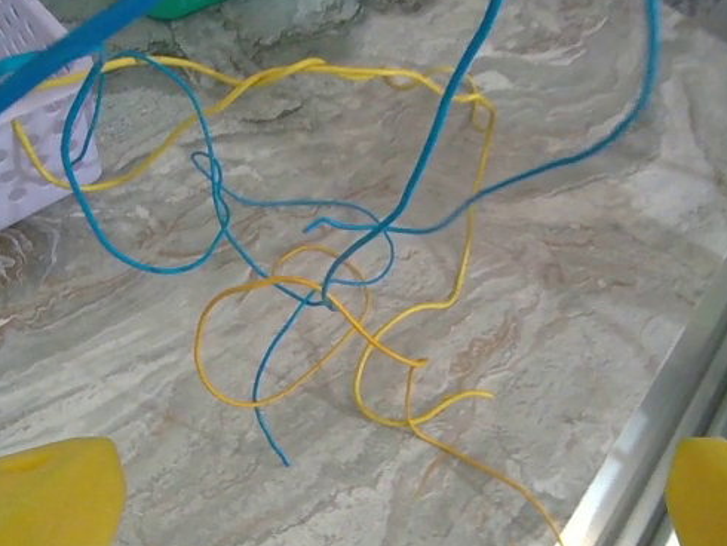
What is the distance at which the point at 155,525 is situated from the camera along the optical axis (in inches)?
9.74

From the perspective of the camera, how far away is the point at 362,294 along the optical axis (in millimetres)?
316

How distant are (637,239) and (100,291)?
318 mm

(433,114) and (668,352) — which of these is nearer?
(668,352)

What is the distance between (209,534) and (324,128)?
237 mm

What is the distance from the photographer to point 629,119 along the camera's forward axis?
1.348 feet

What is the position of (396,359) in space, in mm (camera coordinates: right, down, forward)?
(17, 44, 301)

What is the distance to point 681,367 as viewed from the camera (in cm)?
33.1

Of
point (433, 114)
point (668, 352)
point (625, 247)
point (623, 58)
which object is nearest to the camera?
point (668, 352)

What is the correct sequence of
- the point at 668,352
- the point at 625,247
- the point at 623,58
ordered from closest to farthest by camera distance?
the point at 668,352 < the point at 625,247 < the point at 623,58

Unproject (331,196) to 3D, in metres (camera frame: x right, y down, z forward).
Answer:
(-0.019, -0.045, 0.344)

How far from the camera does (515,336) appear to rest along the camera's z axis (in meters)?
0.32

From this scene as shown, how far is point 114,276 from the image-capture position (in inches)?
11.69

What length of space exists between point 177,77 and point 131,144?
2.17 inches

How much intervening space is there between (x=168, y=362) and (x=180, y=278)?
4.5cm

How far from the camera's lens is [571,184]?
382mm

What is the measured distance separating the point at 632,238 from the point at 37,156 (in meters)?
0.34

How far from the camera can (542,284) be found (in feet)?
1.11

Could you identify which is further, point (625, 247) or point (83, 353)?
point (625, 247)

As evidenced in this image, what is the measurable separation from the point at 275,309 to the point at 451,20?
282mm

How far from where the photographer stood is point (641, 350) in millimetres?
328

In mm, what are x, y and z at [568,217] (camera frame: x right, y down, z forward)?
(132, -36, 367)

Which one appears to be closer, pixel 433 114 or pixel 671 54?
pixel 433 114
